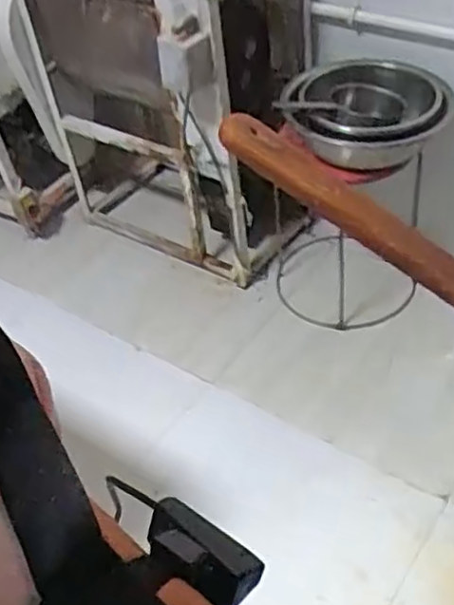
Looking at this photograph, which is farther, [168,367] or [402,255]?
[168,367]

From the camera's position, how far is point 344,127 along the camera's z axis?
1395 mm

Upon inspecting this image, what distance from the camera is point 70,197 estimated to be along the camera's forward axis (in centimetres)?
215.8

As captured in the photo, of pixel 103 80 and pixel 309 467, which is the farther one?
pixel 103 80

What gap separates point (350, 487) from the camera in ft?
4.697

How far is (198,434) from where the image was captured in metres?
1.581

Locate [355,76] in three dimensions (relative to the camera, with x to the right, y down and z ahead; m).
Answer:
(0.278, -0.485, 1.513)

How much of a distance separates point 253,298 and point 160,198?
1.647 feet

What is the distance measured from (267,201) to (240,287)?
9.49 inches

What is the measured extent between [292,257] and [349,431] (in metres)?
0.497

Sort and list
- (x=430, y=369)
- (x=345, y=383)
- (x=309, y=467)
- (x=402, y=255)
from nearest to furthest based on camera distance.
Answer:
(x=402, y=255) < (x=309, y=467) < (x=430, y=369) < (x=345, y=383)

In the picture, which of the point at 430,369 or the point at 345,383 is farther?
the point at 345,383

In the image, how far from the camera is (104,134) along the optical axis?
187.1 cm

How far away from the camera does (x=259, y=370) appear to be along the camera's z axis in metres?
2.012

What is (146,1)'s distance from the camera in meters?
1.439

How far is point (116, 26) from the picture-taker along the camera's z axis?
1.527 meters

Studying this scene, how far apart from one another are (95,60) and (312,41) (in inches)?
20.18

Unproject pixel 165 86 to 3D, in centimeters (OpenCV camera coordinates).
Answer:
(-13.1, -46.3, 151.8)

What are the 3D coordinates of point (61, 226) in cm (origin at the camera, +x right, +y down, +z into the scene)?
(-51.8, -23.6, 219.3)

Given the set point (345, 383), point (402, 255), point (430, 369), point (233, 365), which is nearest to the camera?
point (402, 255)

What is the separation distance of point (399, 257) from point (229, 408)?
1156mm

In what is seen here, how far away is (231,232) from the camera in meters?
1.873

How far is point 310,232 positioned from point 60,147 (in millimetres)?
768
